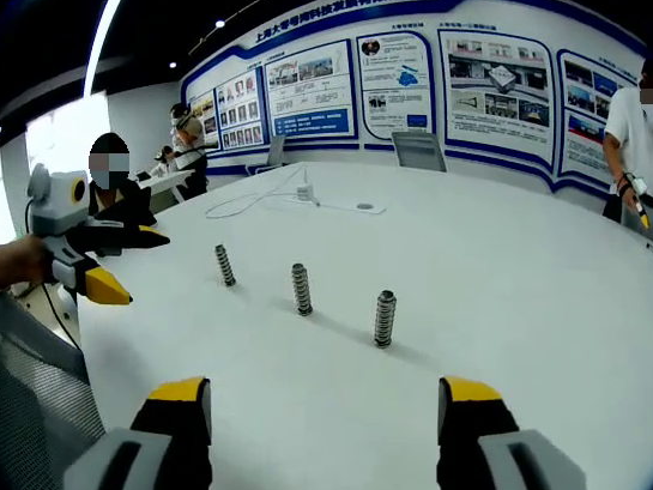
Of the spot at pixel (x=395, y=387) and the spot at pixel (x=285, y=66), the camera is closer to the spot at pixel (x=395, y=387).
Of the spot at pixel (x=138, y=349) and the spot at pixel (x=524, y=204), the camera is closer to the spot at pixel (x=138, y=349).
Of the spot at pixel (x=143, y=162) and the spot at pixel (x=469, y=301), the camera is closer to the spot at pixel (x=469, y=301).
